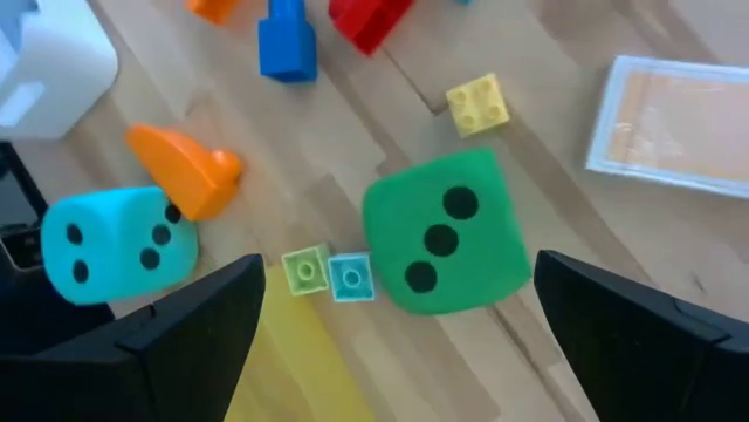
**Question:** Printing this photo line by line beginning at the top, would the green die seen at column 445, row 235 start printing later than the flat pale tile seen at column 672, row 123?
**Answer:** Yes

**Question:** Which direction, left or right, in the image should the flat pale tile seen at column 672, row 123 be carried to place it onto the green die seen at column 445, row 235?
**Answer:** Left

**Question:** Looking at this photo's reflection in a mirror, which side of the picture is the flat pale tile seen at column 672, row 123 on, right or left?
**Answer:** Left

